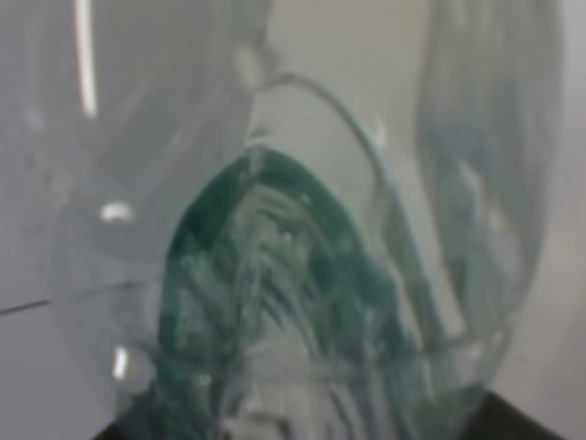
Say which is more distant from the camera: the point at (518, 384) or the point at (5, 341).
point at (5, 341)
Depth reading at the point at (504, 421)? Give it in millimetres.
77
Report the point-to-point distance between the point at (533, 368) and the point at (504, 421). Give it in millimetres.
227
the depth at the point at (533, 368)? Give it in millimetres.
280
